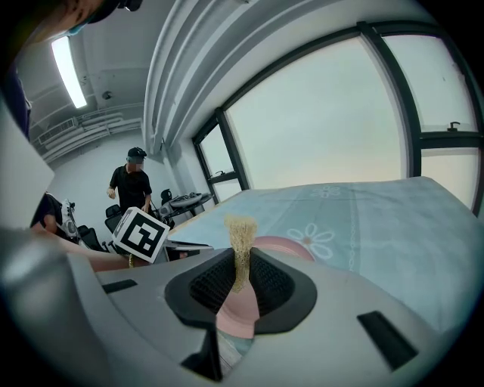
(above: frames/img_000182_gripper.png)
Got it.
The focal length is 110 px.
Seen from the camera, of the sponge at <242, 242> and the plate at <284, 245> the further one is the plate.
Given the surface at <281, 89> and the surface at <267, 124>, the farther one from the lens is the surface at <267, 124>.
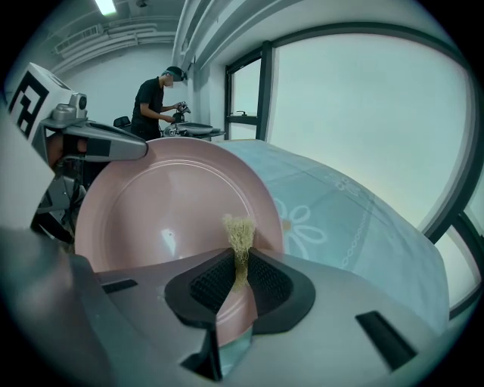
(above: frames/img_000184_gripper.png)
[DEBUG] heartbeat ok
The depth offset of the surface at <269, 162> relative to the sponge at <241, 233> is 0.358m.
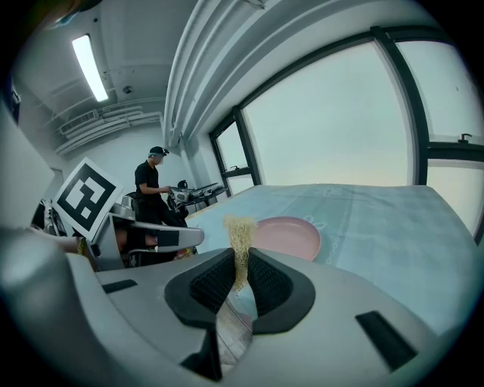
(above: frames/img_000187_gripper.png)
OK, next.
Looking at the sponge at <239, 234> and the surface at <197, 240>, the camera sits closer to the sponge at <239, 234>.
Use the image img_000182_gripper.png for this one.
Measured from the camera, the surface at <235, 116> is 1.241m away.
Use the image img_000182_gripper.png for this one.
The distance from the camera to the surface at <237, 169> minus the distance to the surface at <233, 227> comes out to 1.335m.
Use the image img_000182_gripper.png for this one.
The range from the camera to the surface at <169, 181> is 2.422m.
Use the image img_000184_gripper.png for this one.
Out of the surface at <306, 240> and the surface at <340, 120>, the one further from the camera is the surface at <340, 120>.
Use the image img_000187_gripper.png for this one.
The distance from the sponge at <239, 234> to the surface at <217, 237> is 0.409m.
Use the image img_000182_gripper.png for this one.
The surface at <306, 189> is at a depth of 0.627m.
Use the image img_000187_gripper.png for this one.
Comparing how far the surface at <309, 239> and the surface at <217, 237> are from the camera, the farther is the surface at <217, 237>.
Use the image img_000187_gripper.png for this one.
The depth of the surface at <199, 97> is 1.171m.
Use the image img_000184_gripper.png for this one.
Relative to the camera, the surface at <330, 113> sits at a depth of 0.602m.
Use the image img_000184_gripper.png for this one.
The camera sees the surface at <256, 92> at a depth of 1.119m.
